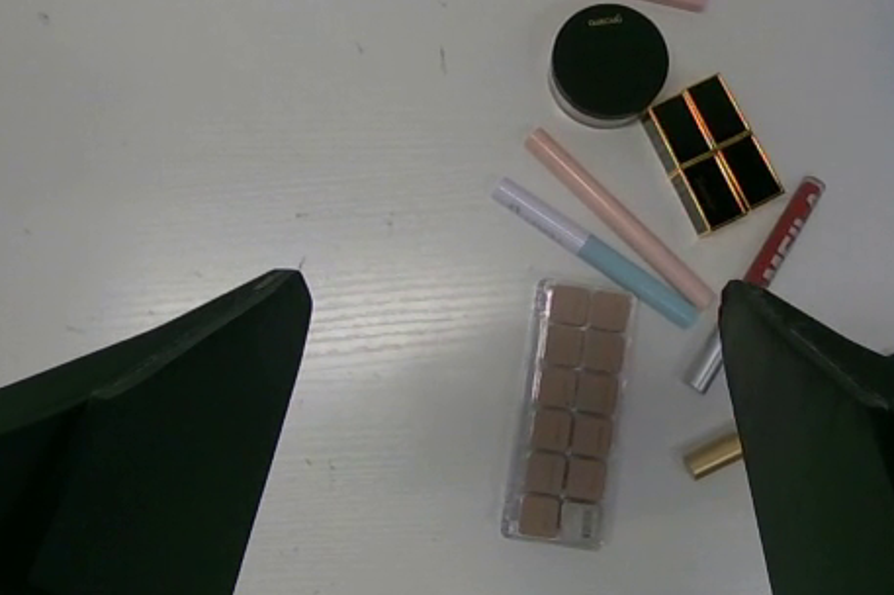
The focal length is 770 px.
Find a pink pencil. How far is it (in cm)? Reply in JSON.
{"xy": [542, 145], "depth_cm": 41.4}
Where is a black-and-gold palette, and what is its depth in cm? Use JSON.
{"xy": [720, 171], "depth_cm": 40.4}
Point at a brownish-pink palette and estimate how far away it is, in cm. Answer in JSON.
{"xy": [581, 325], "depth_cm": 39.4}
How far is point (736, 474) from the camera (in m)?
0.396
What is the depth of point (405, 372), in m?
0.393
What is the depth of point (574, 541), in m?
0.375
